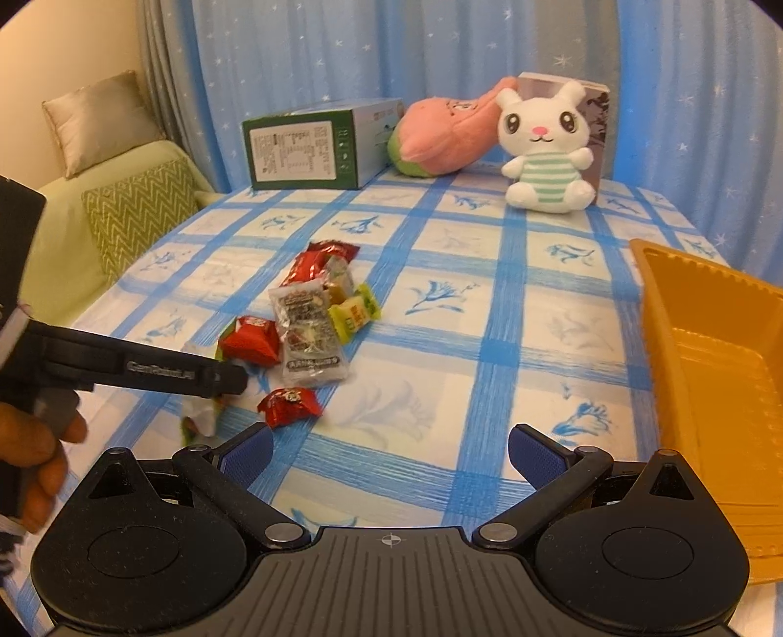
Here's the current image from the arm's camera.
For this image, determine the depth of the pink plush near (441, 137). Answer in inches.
19.0 in

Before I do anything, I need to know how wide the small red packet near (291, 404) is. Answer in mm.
23 mm

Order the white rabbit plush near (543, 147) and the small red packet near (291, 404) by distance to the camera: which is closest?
the small red packet

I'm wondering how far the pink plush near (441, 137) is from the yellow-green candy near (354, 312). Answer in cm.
36.2 cm

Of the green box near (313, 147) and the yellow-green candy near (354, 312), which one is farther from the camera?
the green box

